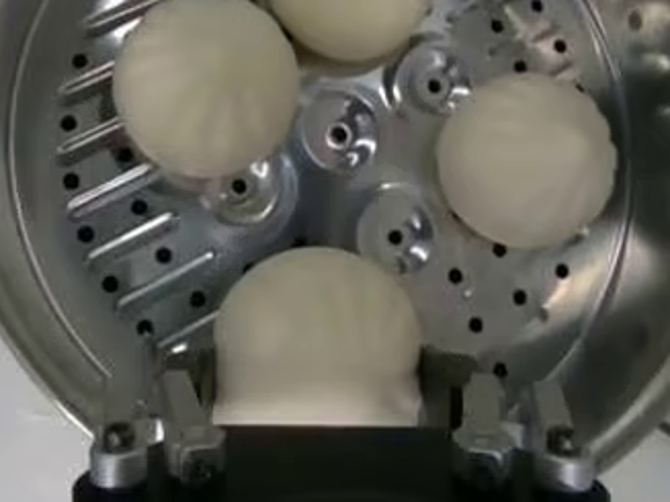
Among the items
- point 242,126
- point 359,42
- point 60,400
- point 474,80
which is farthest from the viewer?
point 474,80

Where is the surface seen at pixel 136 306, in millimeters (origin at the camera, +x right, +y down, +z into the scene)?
(-83, 23, 276)

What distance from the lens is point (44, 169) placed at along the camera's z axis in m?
0.270

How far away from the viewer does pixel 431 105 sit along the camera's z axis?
30.9cm

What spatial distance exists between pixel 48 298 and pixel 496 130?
192 mm

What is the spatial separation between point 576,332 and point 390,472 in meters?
0.179

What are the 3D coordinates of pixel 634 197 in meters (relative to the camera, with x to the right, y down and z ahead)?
(0.133, -0.024, 0.308)

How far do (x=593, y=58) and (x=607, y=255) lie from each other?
0.092 meters

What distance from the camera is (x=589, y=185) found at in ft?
0.904

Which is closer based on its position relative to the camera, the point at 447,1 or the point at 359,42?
the point at 359,42

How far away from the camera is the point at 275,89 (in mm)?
260

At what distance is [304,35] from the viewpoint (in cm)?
28.3

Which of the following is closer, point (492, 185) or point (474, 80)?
point (492, 185)

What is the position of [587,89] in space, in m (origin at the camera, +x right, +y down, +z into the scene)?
(0.118, -0.076, 0.318)

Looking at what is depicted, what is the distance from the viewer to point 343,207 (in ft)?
0.975

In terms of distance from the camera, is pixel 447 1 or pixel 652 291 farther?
pixel 447 1

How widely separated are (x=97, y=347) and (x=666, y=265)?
230mm

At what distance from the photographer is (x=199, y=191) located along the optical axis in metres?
0.285

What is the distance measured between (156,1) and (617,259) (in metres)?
0.237

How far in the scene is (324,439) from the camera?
6.52 inches

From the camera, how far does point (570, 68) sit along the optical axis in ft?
1.045

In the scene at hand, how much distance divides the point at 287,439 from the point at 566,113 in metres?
0.179

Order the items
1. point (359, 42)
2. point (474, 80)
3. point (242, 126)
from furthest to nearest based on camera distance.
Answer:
point (474, 80)
point (359, 42)
point (242, 126)
